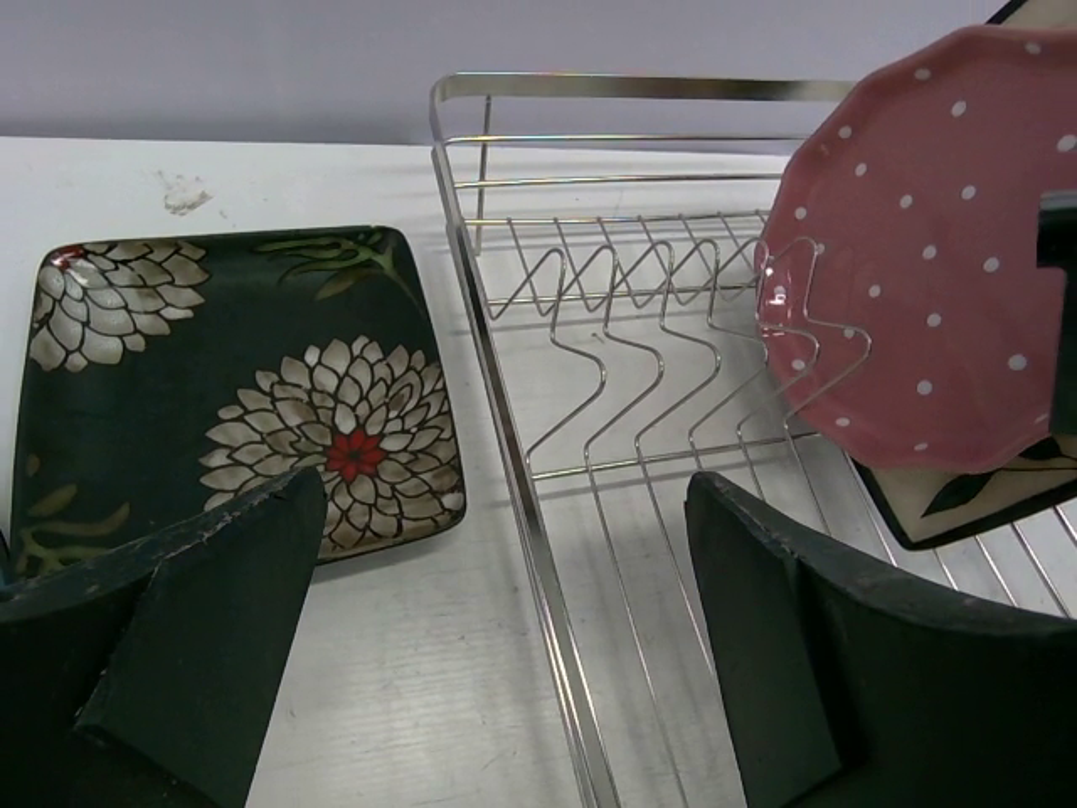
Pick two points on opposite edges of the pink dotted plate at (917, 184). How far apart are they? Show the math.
Actual span: about 19.1 cm
Edge pixels: (902, 465), (932, 45)
Span in the image = sqrt((932 - 902)^2 + (465 - 45)^2) = 421 px
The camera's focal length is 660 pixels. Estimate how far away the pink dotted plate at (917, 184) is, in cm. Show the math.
Distance = focal length * actual span / span in the image = 660 * 19.1 / 421 = 29.9 cm
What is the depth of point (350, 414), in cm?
34.3
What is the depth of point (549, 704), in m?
0.301
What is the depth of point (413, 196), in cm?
43.9
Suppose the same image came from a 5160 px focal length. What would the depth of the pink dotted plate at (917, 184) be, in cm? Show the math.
Distance = focal length * actual span / span in the image = 5160 * 19.1 / 421 = 234.1 cm
